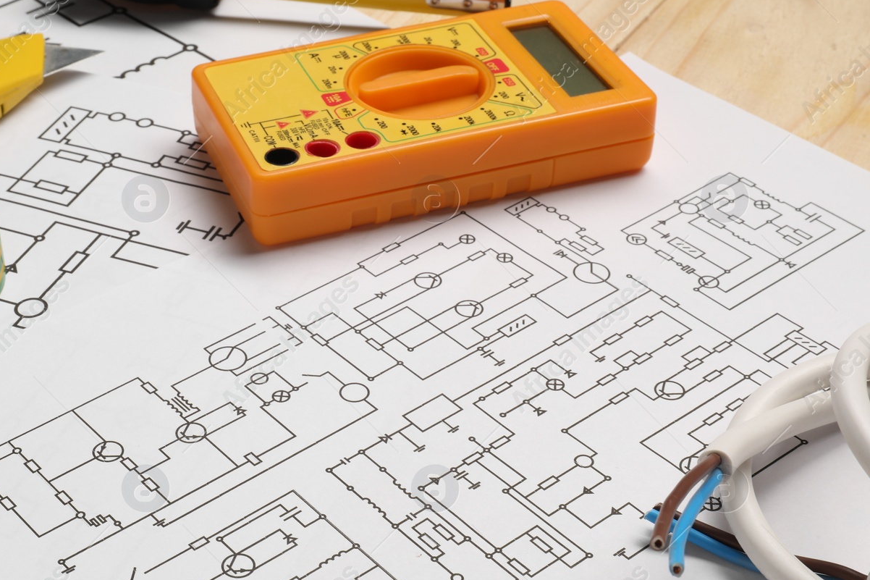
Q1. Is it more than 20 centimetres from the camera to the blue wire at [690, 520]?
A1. Yep.

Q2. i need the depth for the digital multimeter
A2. ~44.4 centimetres.

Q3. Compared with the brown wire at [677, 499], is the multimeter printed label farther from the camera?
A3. Yep.

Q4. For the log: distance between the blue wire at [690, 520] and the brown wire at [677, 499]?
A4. ~0.7 centimetres.

